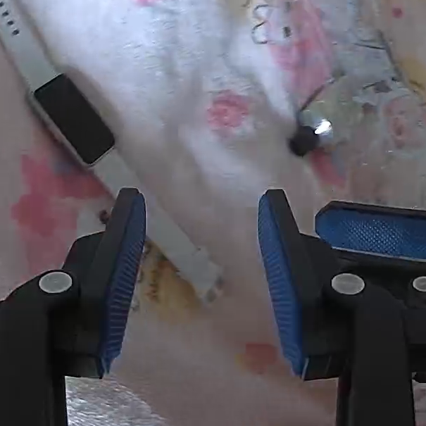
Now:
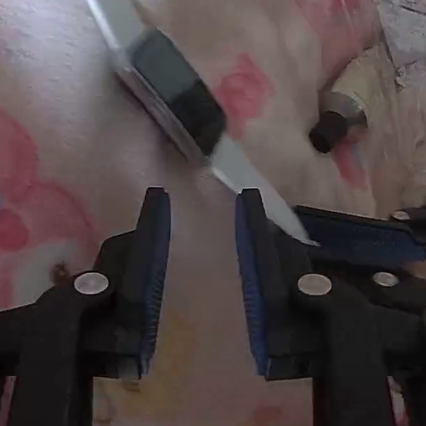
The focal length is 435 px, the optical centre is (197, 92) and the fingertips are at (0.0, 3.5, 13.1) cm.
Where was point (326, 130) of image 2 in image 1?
[300, 141]
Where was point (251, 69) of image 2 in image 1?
[236, 96]
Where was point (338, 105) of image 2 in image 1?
[311, 122]
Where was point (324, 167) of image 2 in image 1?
[300, 165]
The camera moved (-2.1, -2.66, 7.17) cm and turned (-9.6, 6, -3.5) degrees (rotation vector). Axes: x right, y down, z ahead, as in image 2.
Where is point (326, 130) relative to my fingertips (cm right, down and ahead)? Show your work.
Match in image 1: (300, 141)
Lens distortion: small
With the camera's turn undone = (300, 141) rotated by (9.6, -6, 3.5) degrees = (251, 72)
Parallax in x = 251 - 326 = -75 px
Pixels from centre = 251 - 197 = 54 px
Depth = (focal length * move right - pixels from centre * move ahead) / parallax = (435 * (-2.1) - 54 * 7.17) / (-75) = (-913.5 - 387.18) / (-75) = -1300.68 / (-75) = 17.3 cm
Right of the camera ≈ 5.3 cm
Down from the camera ≈ 1.6 cm
From the fingertips = (right, down, depth) - fingertips = (5.3, 1.6, 17.3) - (0.0, 3.5, 13.1) = (5.3, -1.9, 4.2) cm
Would the fingertips close on that exact spot? no
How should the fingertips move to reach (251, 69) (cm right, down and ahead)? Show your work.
Match in image 1: (236, 96)
Lens distortion: small
With the camera's turn undone = (236, 96) rotated by (9.6, -6, 3.5) degrees = (192, 24)
Parallax in x = 192 - 251 = -59 px
Pixels from centre = 192 - 197 = -5 px
Depth = (focal length * move right - pixels from centre * move ahead) / parallax = (435 * (-2.1) - (-5) * 7.17) / (-59) = (-913.5 - (-35.85)) / (-59) = -877.65 / (-59) = 14.9 cm
Right of the camera = (x - centre x) * depth / focal length = (251 - 197) * 14.9 / 435 = 1.8 cm
Down from the camera = (y - centre y) * depth / focal length = (69 - 92) * 14.9 / 435 = -0.8 cm
From the fingertips = (right, down, depth) - fingertips = (1.8, -0.8, 14.9) - (0.0, 3.5, 13.1) = (1.8, -4.3, 1.8) cm
Would the fingertips close on that exact spot? no
